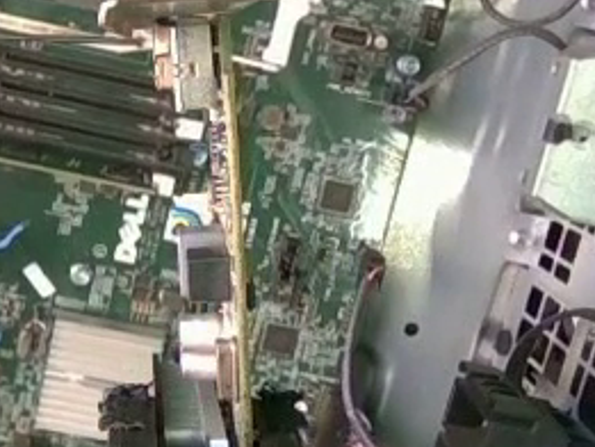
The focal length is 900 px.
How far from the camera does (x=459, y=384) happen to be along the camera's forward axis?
0.313 meters

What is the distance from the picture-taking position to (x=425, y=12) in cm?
32.4

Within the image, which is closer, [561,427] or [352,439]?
[561,427]

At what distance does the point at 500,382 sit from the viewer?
31.0cm

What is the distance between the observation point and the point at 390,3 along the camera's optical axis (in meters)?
0.322

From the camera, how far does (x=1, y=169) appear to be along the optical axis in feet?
1.023

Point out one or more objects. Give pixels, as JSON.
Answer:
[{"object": "heatsink", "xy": [101, 377]}, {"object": "gpu", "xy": [213, 261]}]

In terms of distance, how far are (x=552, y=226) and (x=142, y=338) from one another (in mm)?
160

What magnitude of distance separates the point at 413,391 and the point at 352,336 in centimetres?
4.8

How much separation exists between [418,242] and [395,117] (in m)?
0.057

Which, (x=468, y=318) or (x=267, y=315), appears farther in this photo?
(x=468, y=318)

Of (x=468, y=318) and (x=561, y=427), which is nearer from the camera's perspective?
(x=561, y=427)

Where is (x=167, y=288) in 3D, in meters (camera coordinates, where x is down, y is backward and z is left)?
(0.024, -0.334, 0.049)

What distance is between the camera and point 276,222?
336 mm

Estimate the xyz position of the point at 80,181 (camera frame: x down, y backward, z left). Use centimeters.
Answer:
(-1.5, -31.9, 7.9)

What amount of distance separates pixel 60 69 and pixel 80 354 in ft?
0.349

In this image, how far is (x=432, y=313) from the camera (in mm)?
373

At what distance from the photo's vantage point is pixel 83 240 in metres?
0.324
